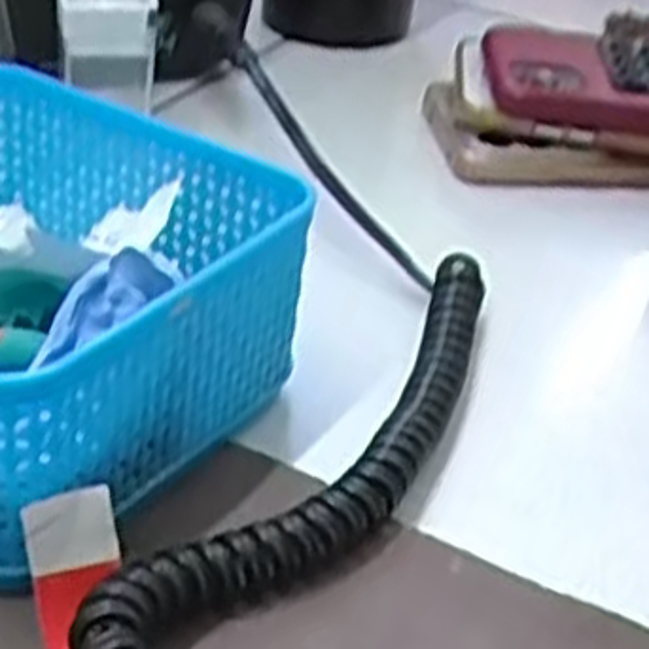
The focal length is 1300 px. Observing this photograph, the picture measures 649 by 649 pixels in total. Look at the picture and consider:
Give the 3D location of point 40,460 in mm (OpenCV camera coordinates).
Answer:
(-63, 30, 285)

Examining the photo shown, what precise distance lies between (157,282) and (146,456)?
4.4 cm

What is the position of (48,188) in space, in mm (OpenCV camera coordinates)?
(-88, -44, 413)

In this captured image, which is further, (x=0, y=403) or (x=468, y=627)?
(x=468, y=627)

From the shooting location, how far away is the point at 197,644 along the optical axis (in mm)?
300

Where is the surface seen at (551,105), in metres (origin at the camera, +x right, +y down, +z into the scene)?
(0.085, -0.083, 0.509)

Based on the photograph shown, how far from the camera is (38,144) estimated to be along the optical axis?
0.41m

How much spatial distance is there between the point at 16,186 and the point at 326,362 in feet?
0.39

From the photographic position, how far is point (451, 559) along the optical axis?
33.3cm

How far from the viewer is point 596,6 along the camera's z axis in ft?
2.55

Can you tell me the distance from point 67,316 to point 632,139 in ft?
0.90

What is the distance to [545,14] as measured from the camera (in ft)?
2.72

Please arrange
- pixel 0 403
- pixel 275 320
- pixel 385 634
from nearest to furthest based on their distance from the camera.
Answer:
1. pixel 0 403
2. pixel 385 634
3. pixel 275 320

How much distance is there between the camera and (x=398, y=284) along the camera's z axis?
438 millimetres

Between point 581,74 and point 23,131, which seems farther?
point 581,74

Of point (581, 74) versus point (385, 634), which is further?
point (581, 74)

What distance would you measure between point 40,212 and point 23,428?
156 mm

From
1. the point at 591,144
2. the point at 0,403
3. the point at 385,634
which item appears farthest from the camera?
the point at 591,144

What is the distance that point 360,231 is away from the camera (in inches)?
17.63

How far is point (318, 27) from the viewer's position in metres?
0.59

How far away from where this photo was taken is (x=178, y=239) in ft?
1.28

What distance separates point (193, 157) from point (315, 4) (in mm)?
236

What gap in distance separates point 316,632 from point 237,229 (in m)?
0.13
